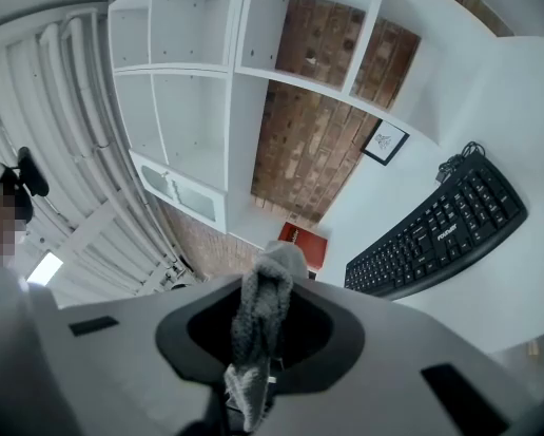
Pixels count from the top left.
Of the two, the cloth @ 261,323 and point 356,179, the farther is point 356,179.
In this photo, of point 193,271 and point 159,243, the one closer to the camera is point 159,243.
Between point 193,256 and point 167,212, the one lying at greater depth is point 193,256.
